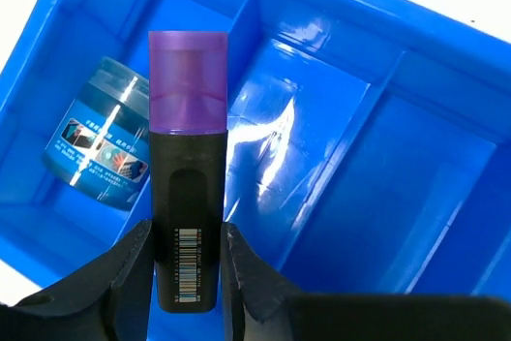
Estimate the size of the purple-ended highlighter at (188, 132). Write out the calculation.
Actual span ≈ 10.1 cm
Edges: (188, 32), (188, 312)
Apparent span = 312 - 32 = 280 px
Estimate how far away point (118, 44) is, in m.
0.258
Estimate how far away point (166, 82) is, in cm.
11.8
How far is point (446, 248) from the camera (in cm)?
21.6
